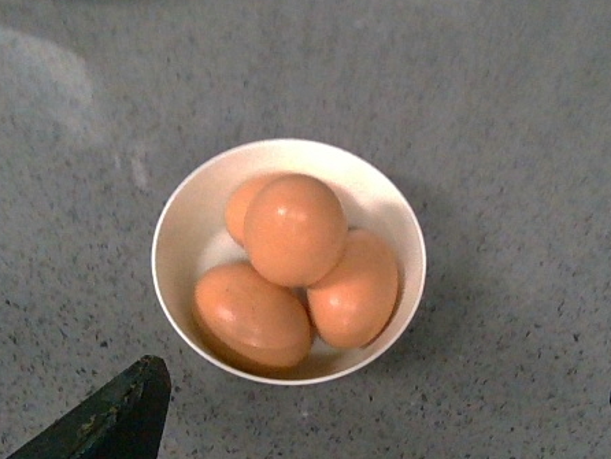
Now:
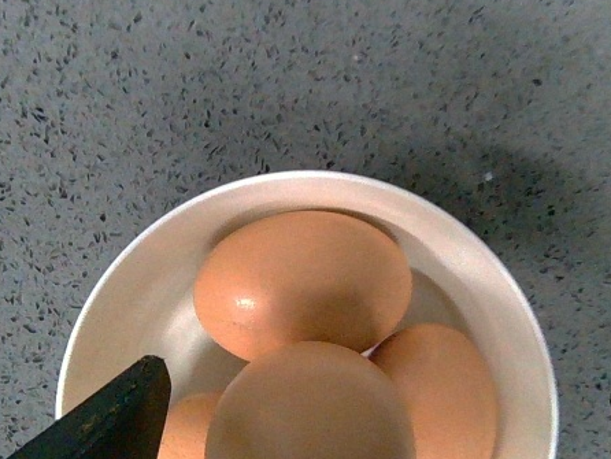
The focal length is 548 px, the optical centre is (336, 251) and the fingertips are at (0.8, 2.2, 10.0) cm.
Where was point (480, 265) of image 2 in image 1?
[385, 193]
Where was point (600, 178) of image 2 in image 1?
[449, 189]
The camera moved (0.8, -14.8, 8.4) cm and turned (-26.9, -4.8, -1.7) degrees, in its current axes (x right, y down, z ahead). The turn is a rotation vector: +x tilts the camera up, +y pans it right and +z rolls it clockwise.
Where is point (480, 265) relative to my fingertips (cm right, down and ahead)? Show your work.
Same point in image 1: (385, 193)
Lens distortion: small
Without the rotation = (385, 193) rotated by (26.9, 4.8, 1.7) degrees = (453, -104)
Shift in y = -104 − 265 = -369 px
Pixels from centre = -104 − 251 = -355 px
Depth = (focal length × move down − pixels from centre × move ahead) / shift = (548 × (-14.8) − (-355) × 8.4) / (-369) = (-8110.4 − (-2982)) / (-369) = -5128.4 / (-369) = 13.9 cm
Right of the camera = (x − centre x) × depth / focal length = (480 − 336) × 13.9 / 548 = 3.7 cm
Down from the camera = (y − centre y) × depth / focal length = (265 − 251) × 13.9 / 548 = 0.4 cm
Offset = (right, down, depth) − fingertips = (3.7, 0.4, 13.9) − (0.8, 2.2, 10.0) = (2.9, -1.8, 3.9) cm
Would the fingertips close on that exact spot? no
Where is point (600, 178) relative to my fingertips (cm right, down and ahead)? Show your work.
Same point in image 1: (449, 189)
Lens distortion: small
Without the rotation = (449, 189) rotated by (26.9, 4.8, 1.7) degrees = (532, -110)
Shift in y = -110 − 178 = -288 px
Pixels from centre = -110 − 251 = -361 px
Depth = (focal length × move down − pixels from centre × move ahead) / shift = (548 × (-14.8) − (-361) × 8.4) / (-288) = (-8110.4 − (-3032.4)) / (-288) = -5078 / (-288) = 17.6 cm
Right of the camera = (x − centre x) × depth / focal length = (600 − 336) × 17.6 / 548 = 8.5 cm
Down from the camera = (y − centre y) × depth / focal length = (178 − 251) × 17.6 / 548 = -2.3 cm
Offset = (right, down, depth) − fingertips = (8.5, -2.3, 17.6) − (0.8, 2.2, 10.0) = (7.7, -4.5, 7.6) cm
Would the fingertips close on that exact spot? no
